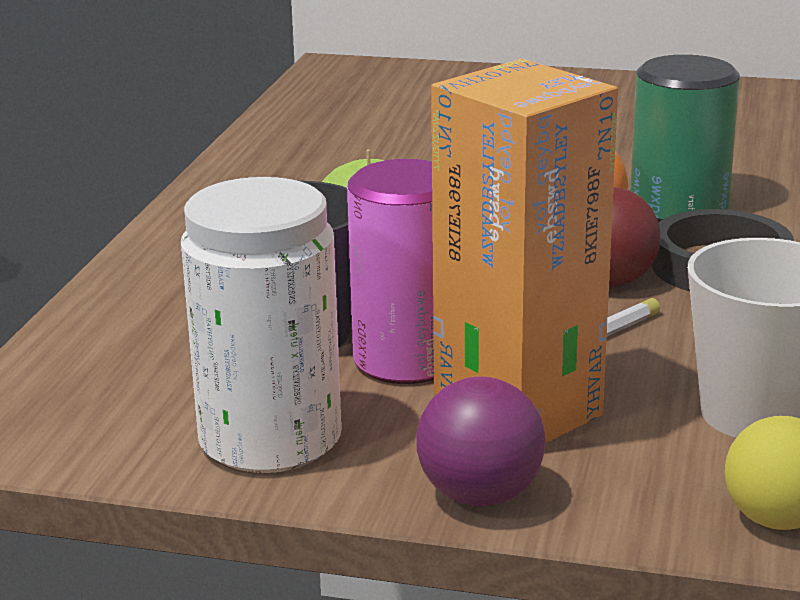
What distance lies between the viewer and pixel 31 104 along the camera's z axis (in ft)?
11.619

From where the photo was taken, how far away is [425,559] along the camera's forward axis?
0.769 metres

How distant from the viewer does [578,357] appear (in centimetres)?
84.0

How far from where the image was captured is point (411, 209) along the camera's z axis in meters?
0.857

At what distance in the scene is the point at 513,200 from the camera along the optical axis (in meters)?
0.775

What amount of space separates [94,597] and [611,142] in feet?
4.024

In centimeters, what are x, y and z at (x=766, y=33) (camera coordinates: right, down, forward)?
(34.2, -24.8, 141.7)

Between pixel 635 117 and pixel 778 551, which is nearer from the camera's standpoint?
pixel 778 551

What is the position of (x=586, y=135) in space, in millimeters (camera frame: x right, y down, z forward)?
(96, -85, 783)

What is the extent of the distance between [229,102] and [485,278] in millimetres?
2790

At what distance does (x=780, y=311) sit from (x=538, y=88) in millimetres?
172

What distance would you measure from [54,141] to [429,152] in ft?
7.199

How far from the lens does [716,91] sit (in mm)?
1075

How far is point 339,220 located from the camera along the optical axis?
38.11 inches

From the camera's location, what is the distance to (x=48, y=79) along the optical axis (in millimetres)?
3714

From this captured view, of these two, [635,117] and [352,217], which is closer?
[352,217]

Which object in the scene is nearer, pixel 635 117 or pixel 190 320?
pixel 190 320
